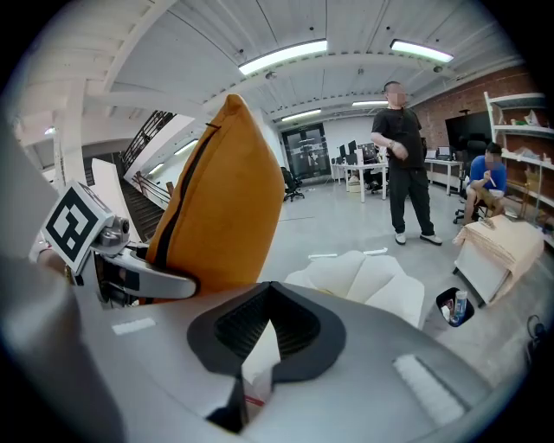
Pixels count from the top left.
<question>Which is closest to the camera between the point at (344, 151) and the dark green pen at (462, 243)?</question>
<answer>not found</answer>
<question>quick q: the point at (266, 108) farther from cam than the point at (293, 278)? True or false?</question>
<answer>true</answer>
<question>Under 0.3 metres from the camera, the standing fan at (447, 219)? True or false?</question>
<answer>standing fan not visible</answer>
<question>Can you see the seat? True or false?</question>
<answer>true</answer>
